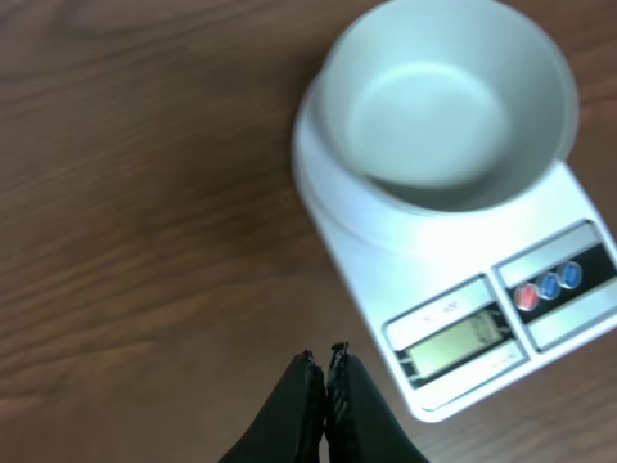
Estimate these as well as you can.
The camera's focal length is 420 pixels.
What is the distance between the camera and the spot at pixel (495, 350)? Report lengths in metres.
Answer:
Roughly 0.231 metres
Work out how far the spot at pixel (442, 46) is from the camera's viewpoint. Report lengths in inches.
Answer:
Roughly 9.3 inches
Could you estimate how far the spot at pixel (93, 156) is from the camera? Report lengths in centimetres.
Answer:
Roughly 29.5 centimetres
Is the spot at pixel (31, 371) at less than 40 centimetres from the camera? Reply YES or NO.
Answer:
YES
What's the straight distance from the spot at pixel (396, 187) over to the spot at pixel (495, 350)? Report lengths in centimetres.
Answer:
Roughly 10.8 centimetres
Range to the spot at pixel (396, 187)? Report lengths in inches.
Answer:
Roughly 9.1 inches
